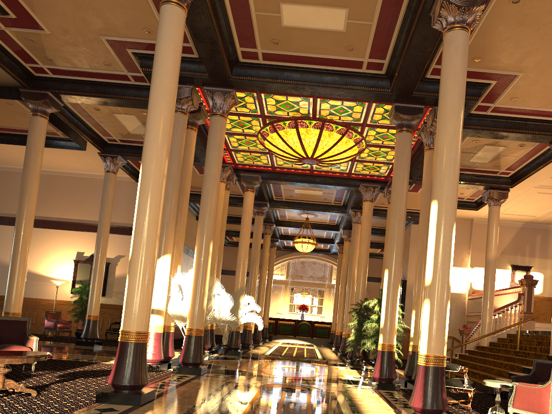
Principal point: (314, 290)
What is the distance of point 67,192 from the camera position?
1803 cm

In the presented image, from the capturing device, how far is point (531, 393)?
617 centimetres

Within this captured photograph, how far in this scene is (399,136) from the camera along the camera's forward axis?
32.2ft

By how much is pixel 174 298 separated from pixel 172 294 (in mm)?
150

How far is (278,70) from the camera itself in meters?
9.29

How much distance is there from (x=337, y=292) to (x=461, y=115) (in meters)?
20.6

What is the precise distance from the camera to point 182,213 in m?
10.5

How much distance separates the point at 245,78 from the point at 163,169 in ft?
13.4

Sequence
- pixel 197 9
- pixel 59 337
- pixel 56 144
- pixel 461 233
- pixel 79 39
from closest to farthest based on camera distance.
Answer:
pixel 197 9 → pixel 79 39 → pixel 56 144 → pixel 59 337 → pixel 461 233

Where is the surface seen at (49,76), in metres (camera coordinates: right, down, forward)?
(-5.91, -4.74, 10.39)

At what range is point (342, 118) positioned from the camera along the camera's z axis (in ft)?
37.1

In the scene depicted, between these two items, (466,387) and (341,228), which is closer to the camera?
(466,387)

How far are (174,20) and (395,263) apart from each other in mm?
5750

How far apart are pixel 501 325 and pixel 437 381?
387 inches

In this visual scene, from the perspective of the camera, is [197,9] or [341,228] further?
[341,228]

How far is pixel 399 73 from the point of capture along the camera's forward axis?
8598mm

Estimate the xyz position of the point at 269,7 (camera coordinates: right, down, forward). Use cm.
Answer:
(-76, -456, 755)

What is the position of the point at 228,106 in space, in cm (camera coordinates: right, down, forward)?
(-183, -386, 983)

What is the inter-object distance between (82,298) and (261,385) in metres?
11.2

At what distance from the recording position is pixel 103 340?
16.7 meters

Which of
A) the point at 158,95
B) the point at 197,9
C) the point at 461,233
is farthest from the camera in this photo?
the point at 461,233

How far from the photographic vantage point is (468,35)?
642 cm
